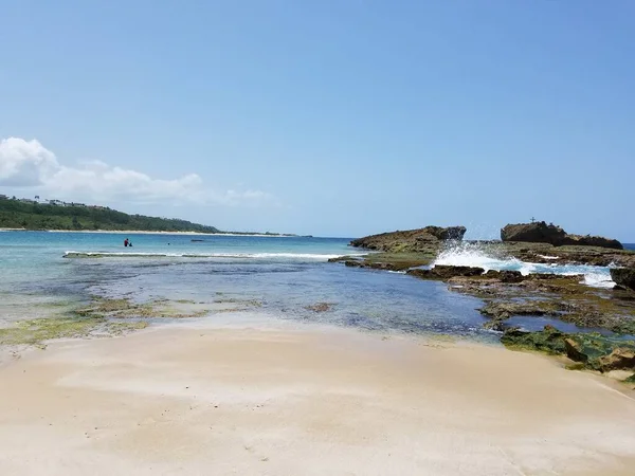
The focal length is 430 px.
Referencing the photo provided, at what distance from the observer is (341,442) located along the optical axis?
5320mm

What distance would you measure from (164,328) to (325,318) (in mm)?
4891

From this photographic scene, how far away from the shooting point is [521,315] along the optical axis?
15188 mm

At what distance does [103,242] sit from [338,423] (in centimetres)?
7197

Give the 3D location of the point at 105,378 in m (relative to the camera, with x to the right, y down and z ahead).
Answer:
(-3.71, 2.45, 7.56)

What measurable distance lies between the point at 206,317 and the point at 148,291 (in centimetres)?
679

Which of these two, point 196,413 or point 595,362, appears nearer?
point 196,413

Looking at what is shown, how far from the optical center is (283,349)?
32.3 feet

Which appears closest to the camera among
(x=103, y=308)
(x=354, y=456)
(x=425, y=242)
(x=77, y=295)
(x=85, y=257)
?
(x=354, y=456)

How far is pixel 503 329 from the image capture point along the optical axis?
13062mm

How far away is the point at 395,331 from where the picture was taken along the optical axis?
483 inches

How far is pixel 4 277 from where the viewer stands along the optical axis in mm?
21266

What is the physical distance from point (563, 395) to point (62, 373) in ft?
29.0

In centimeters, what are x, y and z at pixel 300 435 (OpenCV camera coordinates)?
(-22, 251, 548)

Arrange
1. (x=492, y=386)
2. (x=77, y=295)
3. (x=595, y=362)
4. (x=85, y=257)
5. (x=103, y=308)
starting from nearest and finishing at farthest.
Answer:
1. (x=492, y=386)
2. (x=595, y=362)
3. (x=103, y=308)
4. (x=77, y=295)
5. (x=85, y=257)

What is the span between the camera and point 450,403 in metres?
6.86

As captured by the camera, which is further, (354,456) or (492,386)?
(492,386)

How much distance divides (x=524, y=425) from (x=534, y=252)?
150 ft

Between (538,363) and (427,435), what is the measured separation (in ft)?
17.2

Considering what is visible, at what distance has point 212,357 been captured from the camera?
29.8ft

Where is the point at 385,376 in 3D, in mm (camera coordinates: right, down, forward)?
(1285, 2600, 8133)

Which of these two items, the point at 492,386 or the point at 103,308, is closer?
the point at 492,386

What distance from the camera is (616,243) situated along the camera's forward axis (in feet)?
197
